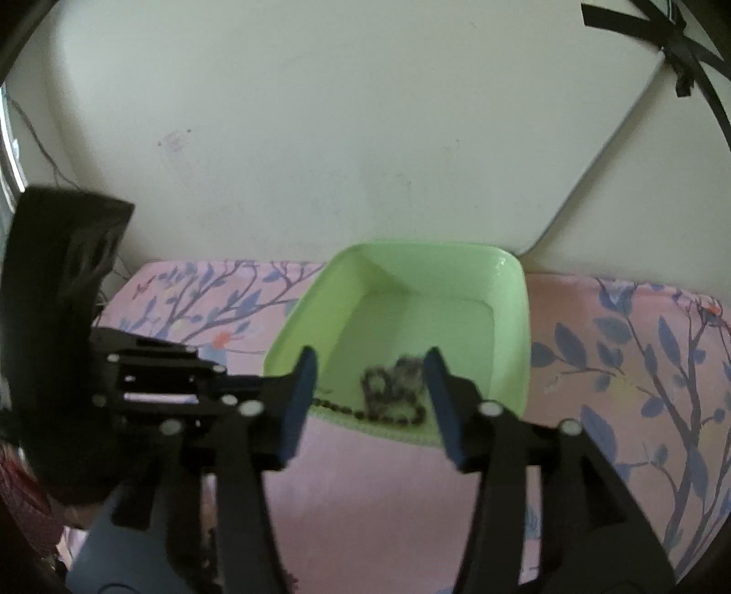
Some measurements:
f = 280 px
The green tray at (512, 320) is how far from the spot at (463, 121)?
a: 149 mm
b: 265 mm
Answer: a: 149 mm
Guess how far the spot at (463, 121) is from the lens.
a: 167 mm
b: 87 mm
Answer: a: 167 mm
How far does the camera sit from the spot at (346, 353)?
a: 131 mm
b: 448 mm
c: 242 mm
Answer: c: 242 mm
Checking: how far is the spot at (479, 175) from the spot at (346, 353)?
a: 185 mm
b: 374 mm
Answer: a: 185 mm
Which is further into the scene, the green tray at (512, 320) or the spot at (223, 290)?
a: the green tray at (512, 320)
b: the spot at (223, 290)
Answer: b: the spot at (223, 290)
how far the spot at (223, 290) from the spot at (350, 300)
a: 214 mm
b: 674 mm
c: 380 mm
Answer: a: 214 mm
